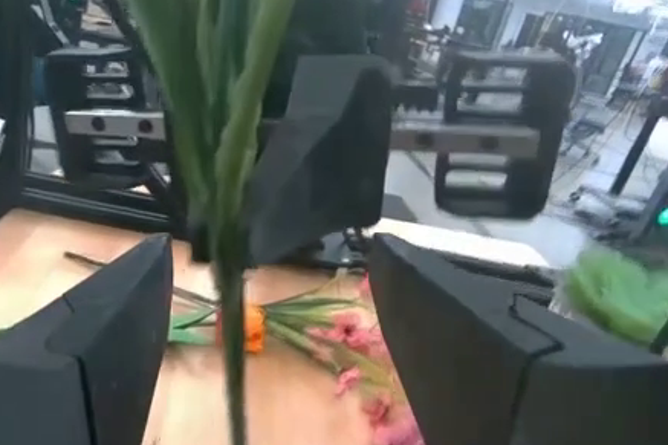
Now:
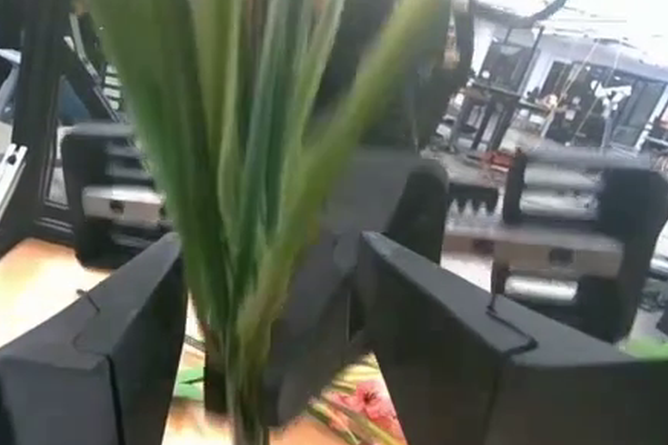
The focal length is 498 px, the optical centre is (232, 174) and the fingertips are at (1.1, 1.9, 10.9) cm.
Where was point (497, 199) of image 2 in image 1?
[437, 100]
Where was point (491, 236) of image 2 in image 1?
[431, 130]
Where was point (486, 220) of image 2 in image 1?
[428, 118]
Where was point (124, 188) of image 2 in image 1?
[104, 109]
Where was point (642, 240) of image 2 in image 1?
[556, 126]
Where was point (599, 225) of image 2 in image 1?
[524, 119]
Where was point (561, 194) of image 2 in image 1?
[492, 93]
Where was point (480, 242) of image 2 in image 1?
[422, 137]
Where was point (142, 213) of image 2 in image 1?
[123, 128]
